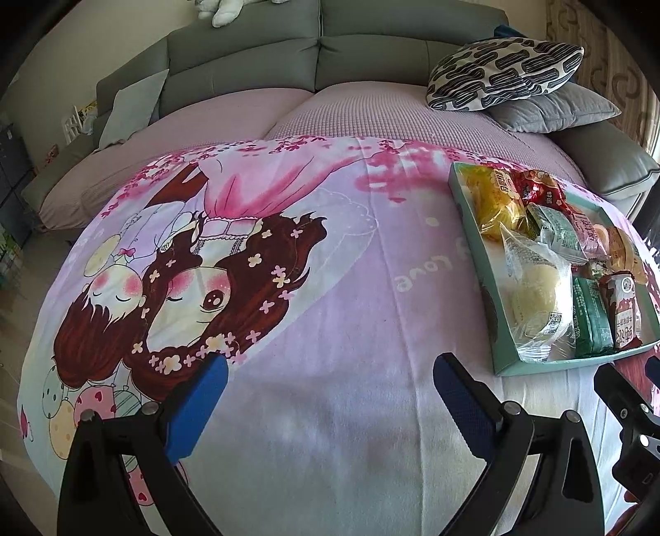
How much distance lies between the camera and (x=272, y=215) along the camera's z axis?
0.241 metres

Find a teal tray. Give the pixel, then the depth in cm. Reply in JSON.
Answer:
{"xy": [500, 330], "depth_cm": 13.3}

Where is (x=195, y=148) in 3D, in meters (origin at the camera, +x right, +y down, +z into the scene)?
(-0.286, -0.291, 0.432)

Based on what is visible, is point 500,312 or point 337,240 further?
point 337,240

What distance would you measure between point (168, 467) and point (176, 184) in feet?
1.148

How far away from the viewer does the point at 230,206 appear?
0.252 m

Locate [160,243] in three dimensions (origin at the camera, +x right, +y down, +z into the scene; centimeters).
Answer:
(-17.9, -4.3, 22.4)

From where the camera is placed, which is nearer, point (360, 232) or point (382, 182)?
point (360, 232)

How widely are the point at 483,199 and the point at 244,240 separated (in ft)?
0.733

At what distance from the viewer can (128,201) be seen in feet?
0.931

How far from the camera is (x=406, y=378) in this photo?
14.4 cm

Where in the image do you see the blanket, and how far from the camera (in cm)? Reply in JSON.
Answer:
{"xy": [288, 309], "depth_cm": 17.9}

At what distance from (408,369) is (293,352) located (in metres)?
0.075

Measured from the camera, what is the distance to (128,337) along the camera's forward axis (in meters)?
0.169

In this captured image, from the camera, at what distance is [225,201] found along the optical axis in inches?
10.06

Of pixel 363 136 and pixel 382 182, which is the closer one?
pixel 382 182

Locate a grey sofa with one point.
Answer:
(330, 49)

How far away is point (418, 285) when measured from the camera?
181 millimetres

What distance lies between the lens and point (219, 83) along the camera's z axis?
701mm

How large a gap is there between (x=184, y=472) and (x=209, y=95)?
115.0cm
